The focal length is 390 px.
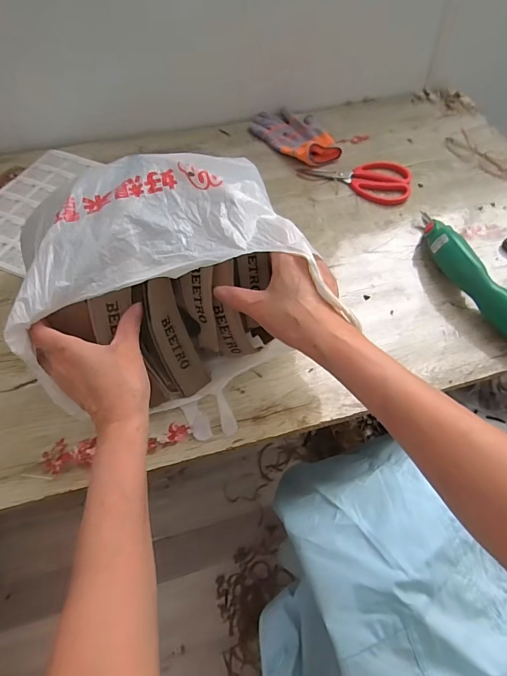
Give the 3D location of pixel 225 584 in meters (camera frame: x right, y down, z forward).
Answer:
(-0.058, 0.515, 0.805)

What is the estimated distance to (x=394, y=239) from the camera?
590 millimetres

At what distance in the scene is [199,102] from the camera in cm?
76.9

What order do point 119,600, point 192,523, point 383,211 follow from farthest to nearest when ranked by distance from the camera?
point 192,523
point 383,211
point 119,600

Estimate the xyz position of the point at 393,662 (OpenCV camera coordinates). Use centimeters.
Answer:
(12.0, 27.8, 33.1)

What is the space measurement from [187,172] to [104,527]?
32.1 centimetres

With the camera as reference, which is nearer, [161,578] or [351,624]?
[351,624]

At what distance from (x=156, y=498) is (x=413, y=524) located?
654mm

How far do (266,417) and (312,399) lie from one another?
0.191 ft

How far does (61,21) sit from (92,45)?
0.06 m

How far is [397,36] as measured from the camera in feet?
2.36

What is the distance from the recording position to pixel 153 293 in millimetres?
386

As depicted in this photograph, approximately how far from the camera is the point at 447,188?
659 mm

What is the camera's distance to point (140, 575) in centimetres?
27.3

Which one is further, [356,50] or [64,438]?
[356,50]

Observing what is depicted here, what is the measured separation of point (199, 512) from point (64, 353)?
0.67m

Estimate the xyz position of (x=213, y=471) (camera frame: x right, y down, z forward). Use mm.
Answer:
(-98, 325, 939)

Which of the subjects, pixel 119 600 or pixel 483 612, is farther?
pixel 483 612

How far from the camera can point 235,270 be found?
0.39 metres

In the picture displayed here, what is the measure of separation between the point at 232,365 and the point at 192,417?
0.08 metres

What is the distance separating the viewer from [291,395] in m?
0.45

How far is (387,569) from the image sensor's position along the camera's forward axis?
0.35 metres

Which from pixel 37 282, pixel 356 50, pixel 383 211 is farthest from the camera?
pixel 356 50
